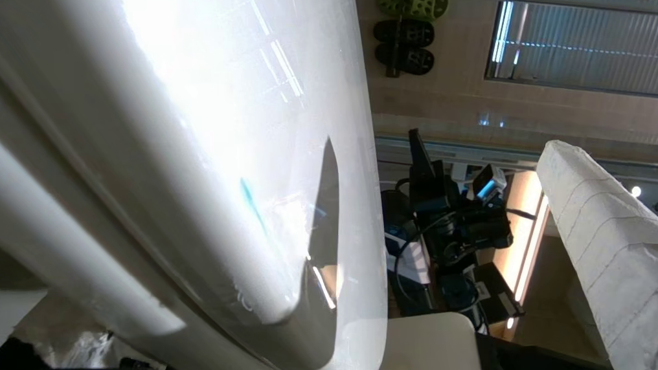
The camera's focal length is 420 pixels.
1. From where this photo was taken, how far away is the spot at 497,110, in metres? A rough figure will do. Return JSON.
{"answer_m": 1.53}
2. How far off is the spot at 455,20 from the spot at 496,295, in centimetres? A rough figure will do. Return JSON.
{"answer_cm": 96}
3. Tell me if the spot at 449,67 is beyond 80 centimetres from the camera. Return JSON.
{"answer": true}
